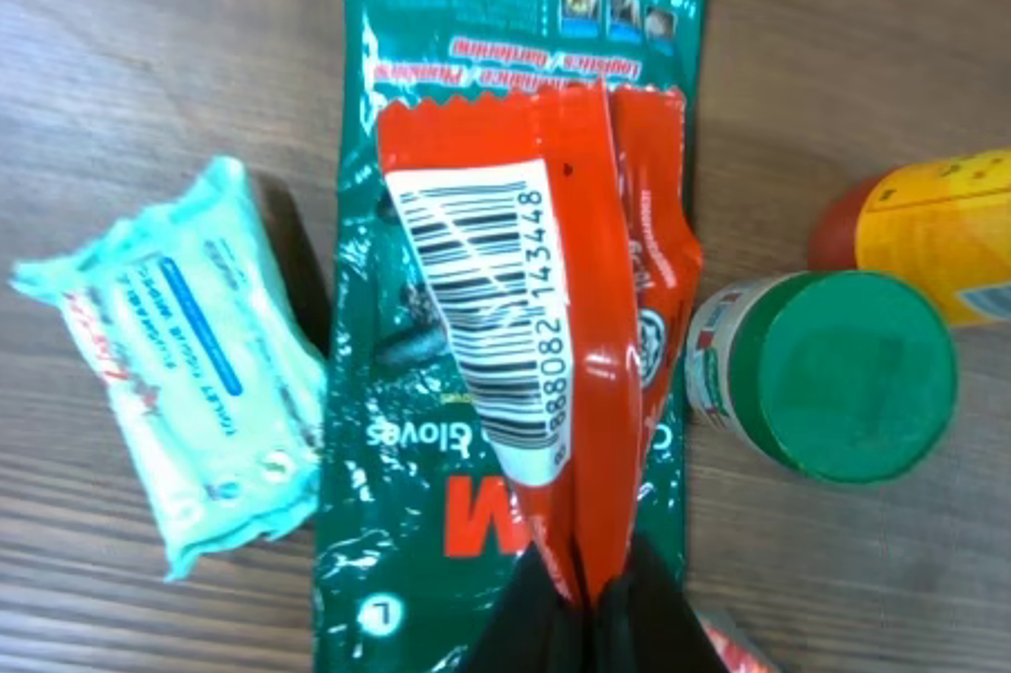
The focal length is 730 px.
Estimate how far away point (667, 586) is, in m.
0.077
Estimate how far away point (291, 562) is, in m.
0.272
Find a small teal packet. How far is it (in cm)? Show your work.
Location: (168, 294)
Edges: (126, 221), (289, 531)
Size in pixels = √((289 - 126)² + (531 - 221)²) = 350 px
True size ≈ 11.7 cm
Depth = focal length · true size / size in pixels = 730 · 11.7 / 350 = 24.4 cm
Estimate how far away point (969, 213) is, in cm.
20.6
